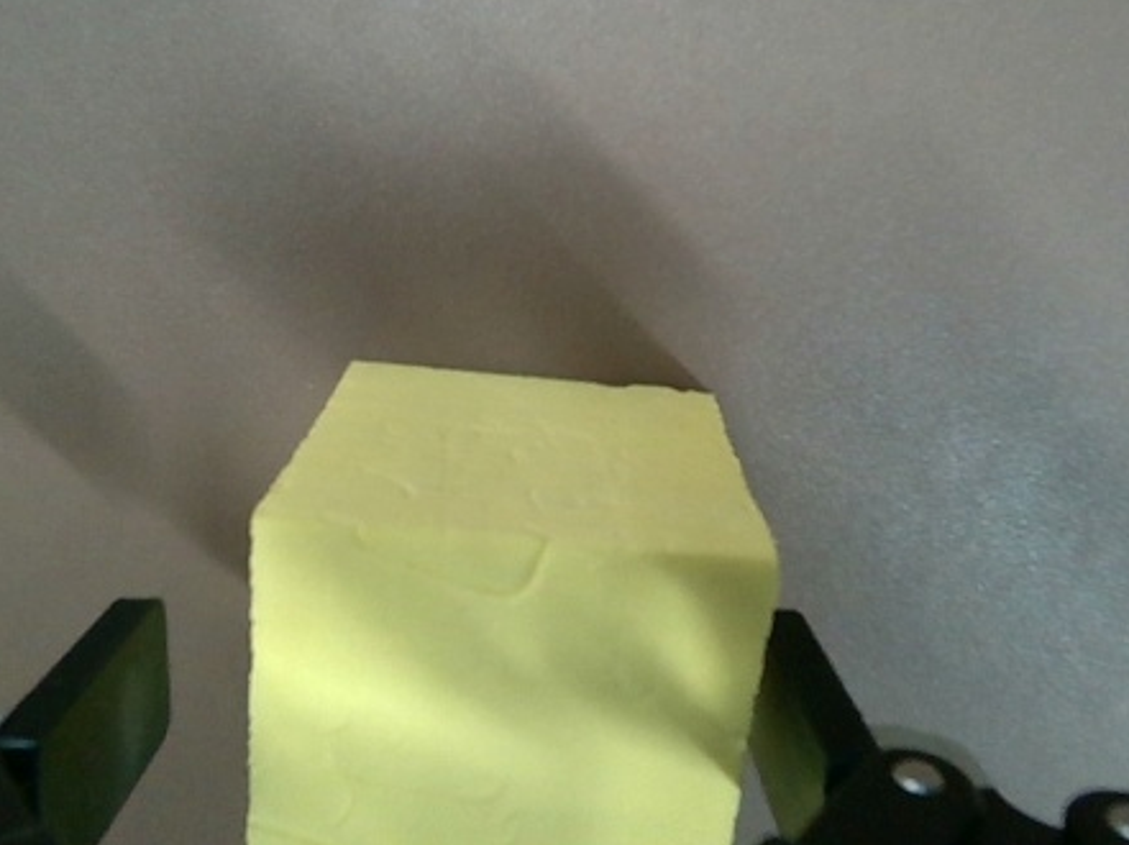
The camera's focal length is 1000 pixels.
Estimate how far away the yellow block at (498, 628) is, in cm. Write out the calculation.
Actual span ~ 6.3 cm
Opposite edges: (250, 624), (762, 633)
Apparent span = sqrt((762 - 250)**2 + (633 - 624)**2) = 512 px
Distance = focal length * actual span / apparent span = 1000 * 6.3 / 512 = 12.3 cm
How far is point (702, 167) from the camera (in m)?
0.167
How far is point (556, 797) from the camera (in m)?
0.127
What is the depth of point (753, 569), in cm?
11.9
